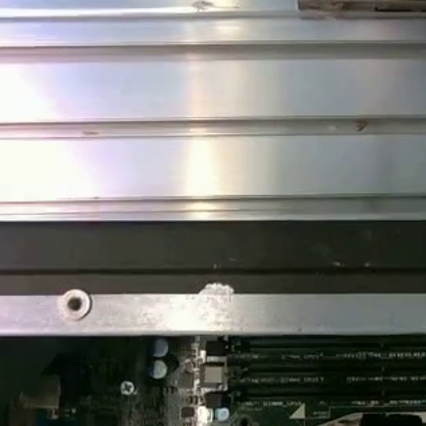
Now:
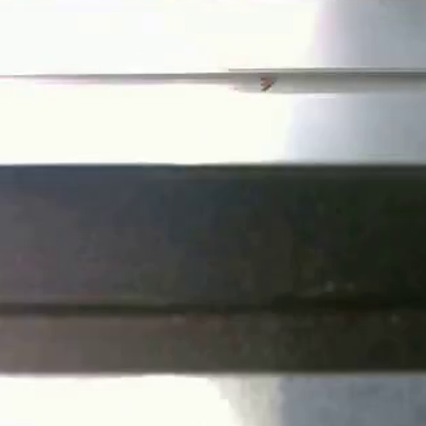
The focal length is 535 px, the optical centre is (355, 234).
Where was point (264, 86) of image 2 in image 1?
[358, 127]
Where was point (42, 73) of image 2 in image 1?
[185, 118]
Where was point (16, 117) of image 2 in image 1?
[165, 153]
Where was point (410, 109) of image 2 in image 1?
out of view
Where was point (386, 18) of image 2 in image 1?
out of view
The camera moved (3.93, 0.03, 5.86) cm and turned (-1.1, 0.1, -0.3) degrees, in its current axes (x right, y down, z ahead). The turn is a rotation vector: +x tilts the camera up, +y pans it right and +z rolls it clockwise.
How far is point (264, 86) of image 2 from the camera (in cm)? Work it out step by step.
Match in image 1: (358, 127)
Lens distortion: small
Corrected for the turn = (358, 127) rotated by (1.1, -0.1, 0.3) degrees = (358, 116)
Shift in x = 358 − 264 = 94 px
Pixels from centre = 358 − 355 = 3 px
Depth = (focal length × move right − pixels from centre × move ahead) / shift = (535 × 3.93 − 3 × 5.86) / 94 = (2102.55 − 17.58) / 94 = 2084.97 / 94 = 22.2 cm
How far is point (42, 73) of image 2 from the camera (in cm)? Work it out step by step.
Match in image 1: (185, 118)
Lens distortion: too large to triangulate
Depth ≈ 21.4 cm
